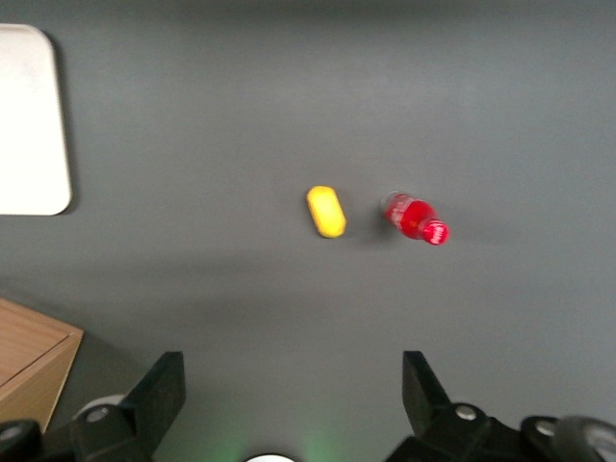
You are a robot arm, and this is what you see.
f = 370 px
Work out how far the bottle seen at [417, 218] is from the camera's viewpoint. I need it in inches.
Roughly 17.4 in from the viewpoint.
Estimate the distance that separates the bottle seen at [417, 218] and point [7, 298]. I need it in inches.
roughly 25.4 in
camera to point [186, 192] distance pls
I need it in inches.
Maybe 22.3 in.
